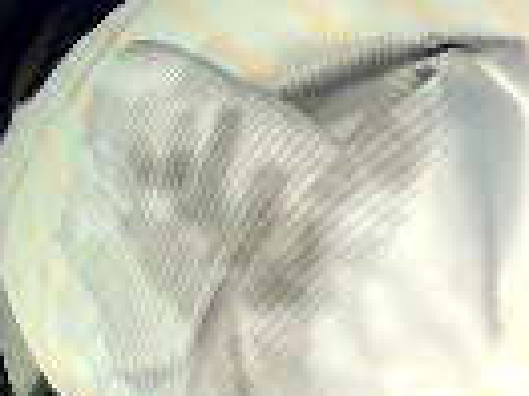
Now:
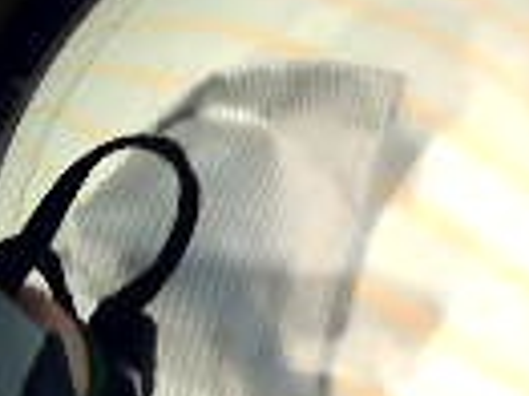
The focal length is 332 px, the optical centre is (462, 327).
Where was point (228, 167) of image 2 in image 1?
[481, 124]
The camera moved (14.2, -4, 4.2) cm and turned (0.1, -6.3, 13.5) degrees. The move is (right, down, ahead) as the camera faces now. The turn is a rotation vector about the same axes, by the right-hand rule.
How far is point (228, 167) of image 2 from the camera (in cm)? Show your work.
Match in image 1: (481, 124)
Lens distortion: too large to triangulate
Depth ~ 15.0 cm
